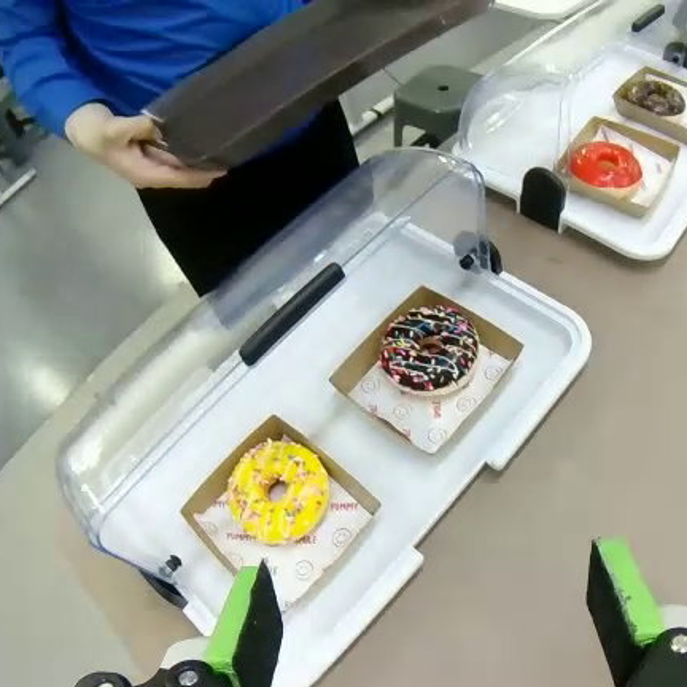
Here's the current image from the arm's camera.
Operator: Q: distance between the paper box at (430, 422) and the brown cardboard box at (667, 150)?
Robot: 489 millimeters.
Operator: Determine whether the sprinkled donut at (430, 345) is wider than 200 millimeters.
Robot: No.
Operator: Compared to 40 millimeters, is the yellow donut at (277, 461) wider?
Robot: Yes.
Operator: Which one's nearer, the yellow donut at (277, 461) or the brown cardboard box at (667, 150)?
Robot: The yellow donut.
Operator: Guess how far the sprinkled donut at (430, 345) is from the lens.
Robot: 551 millimeters.
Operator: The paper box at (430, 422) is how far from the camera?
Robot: 541 millimeters.
